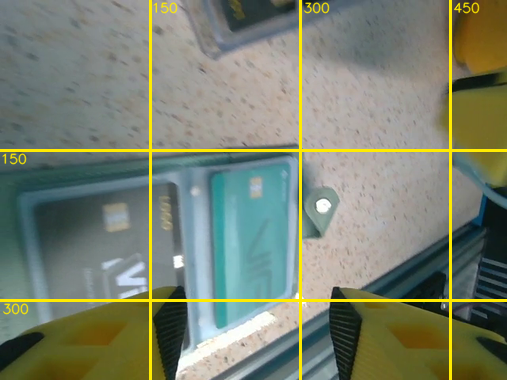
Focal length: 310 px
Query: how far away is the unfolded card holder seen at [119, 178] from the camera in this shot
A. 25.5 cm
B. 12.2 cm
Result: B. 12.2 cm
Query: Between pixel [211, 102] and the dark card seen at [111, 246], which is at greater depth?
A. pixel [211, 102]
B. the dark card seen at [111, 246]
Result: A. pixel [211, 102]
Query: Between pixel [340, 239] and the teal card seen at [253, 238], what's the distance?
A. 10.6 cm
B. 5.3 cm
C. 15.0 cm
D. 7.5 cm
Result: A. 10.6 cm
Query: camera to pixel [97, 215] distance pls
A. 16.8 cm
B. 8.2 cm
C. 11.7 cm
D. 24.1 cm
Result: C. 11.7 cm
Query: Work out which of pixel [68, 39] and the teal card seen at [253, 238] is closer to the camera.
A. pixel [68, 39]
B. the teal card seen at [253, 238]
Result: A. pixel [68, 39]
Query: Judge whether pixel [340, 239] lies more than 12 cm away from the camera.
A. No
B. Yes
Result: B. Yes
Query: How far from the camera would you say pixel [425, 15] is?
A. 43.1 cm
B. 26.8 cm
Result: B. 26.8 cm
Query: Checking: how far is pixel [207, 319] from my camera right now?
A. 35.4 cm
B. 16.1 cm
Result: B. 16.1 cm
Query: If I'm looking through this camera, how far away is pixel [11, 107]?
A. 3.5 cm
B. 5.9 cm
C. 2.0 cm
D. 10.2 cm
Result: D. 10.2 cm
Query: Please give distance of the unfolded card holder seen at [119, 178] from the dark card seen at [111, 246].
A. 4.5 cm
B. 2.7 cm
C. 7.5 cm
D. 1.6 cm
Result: B. 2.7 cm
